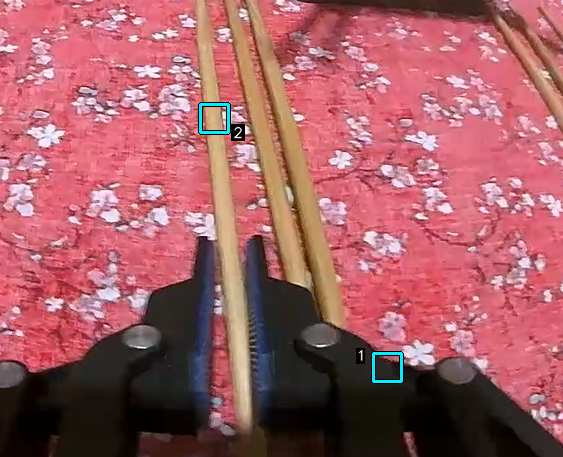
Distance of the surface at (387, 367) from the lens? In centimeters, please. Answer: That's 7.3 cm.
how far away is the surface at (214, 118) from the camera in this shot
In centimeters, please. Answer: 15.8 cm, roughly.
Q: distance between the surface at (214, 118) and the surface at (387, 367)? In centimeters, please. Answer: 11.5 cm
